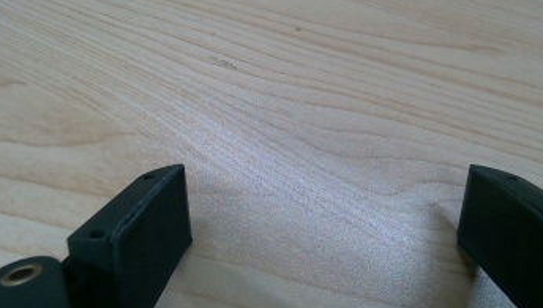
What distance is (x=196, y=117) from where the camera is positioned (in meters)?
0.12

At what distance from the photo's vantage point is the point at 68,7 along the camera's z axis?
0.16m

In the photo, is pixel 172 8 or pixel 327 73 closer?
pixel 327 73

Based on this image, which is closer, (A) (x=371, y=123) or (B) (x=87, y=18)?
(A) (x=371, y=123)

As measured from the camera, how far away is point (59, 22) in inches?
6.02

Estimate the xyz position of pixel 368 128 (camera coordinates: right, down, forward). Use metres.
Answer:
(0.034, -0.009, 0.117)

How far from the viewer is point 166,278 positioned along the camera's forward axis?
0.251 ft

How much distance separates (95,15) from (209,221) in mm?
111

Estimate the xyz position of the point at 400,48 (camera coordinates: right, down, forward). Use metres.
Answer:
(0.052, -0.043, 0.135)

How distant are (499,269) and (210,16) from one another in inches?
5.43

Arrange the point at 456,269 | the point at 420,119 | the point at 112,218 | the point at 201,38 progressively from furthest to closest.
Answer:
1. the point at 201,38
2. the point at 420,119
3. the point at 456,269
4. the point at 112,218

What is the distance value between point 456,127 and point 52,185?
13.6 cm

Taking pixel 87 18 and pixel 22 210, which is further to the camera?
pixel 87 18

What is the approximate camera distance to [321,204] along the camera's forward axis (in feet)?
0.34

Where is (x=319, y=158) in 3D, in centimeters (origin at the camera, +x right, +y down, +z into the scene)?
(1.6, 0.2, 11.3)

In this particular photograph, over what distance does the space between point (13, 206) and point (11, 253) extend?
15 millimetres

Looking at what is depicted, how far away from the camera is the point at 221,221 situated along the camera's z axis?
0.10 metres

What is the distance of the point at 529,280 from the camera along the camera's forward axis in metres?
0.06

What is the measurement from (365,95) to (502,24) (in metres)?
0.07

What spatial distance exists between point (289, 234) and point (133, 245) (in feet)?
0.16

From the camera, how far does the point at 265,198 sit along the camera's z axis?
10.7 centimetres

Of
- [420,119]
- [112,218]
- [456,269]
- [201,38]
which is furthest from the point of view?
[201,38]

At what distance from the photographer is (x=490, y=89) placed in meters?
0.12
